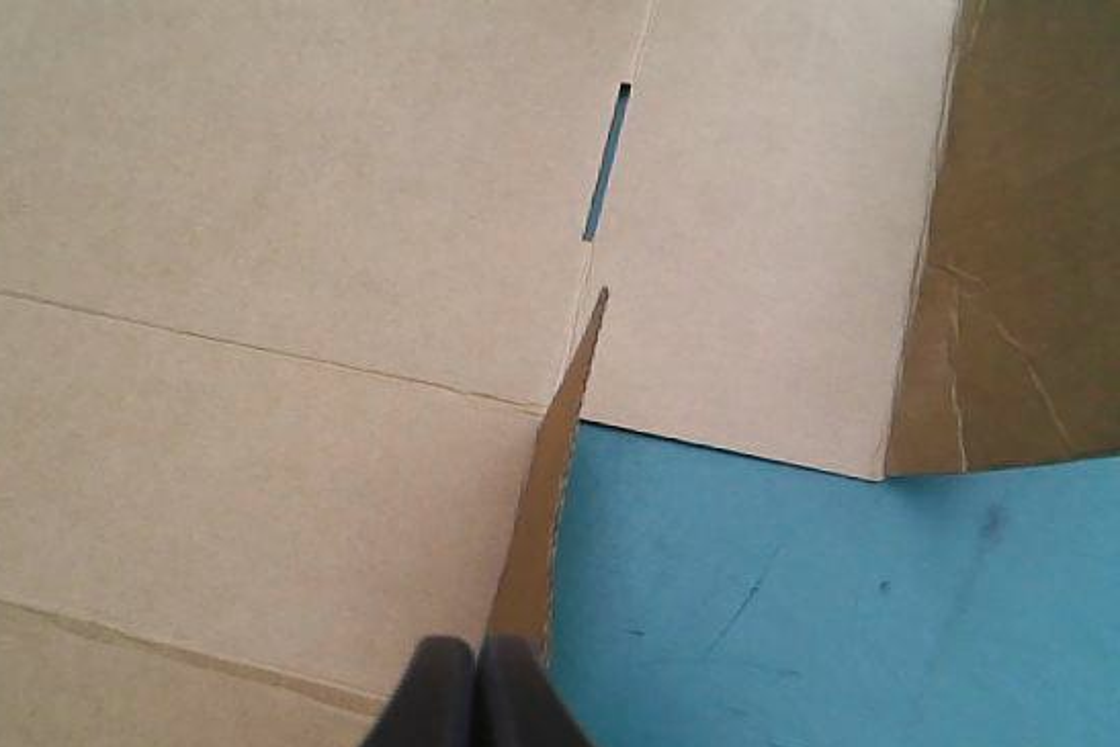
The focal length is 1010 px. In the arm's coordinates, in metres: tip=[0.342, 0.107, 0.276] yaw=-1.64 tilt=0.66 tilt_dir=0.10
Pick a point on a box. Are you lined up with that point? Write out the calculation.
Box: pixel (179, 369)
Where the gripper would land if lowered straight down: (543, 729)
Error right in the picture ~ -0.124 m
Error up in the picture ~ 0.117 m
Picture right, in the arm's axes = (cos(yaw), sin(yaw)) = (cos(-1.64), sin(-1.64)) = (-0.069, -0.998)
Picture up, in the arm's axes = (-sin(yaw), cos(yaw)) = (0.998, -0.069)
Move = error right * picture right + error up * picture up = -0.124 * (-0.069, -0.998) + 0.117 * (0.998, -0.069) = (0.125, 0.116) m
Goal = tip + move = (0.342, 0.107) + (0.125, 0.116) = (0.467, 0.223) m
Distance to move = sqrt(0.125**2 + 0.116**2) = 0.171 m
Lined up (within 0.02 m)? 0.171 >= 0.02, so no
